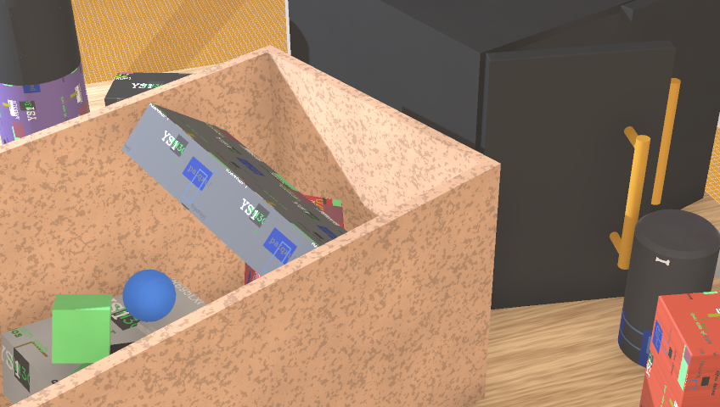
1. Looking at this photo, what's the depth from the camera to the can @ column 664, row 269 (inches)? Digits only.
33.2
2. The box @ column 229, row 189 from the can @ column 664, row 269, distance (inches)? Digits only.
13.5
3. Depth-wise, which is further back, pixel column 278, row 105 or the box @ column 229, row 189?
pixel column 278, row 105
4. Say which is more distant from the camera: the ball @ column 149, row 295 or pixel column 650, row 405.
ball @ column 149, row 295
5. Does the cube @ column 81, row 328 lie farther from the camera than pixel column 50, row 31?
nope
